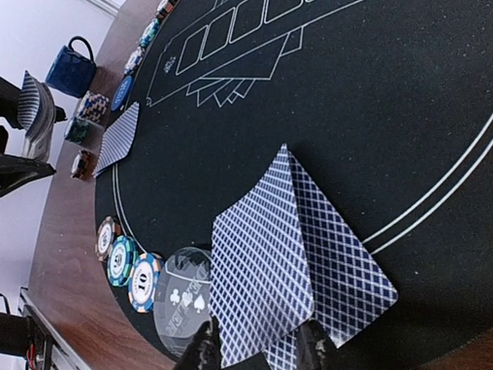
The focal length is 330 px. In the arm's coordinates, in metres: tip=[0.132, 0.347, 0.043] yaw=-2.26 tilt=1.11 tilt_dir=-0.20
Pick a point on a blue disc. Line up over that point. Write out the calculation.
Blue disc: pixel (124, 88)
Where the gripper would land: (260, 334)
Error right in the image ≈ -0.240 m
Error up in the image ≈ 0.260 m
Image right, in the arm's axes = (cos(yaw), sin(yaw)) = (cos(-2.26), sin(-2.26)) = (-0.636, -0.772)
Image up, in the arm's axes = (-sin(yaw), cos(yaw)) = (0.772, -0.636)
Move = error right * image right + error up * image up = -0.240 * (-0.636, -0.772) + 0.260 * (0.772, -0.636) = (0.353, 0.020) m
Target = tip + move = (0.132, 0.347) + (0.353, 0.020) = (0.485, 0.367) m
Distance to move = sqrt(0.353^2 + 0.020^2) = 0.354 m
Lined up before the move (within 0.02 m)? 0.354 >= 0.02, so no
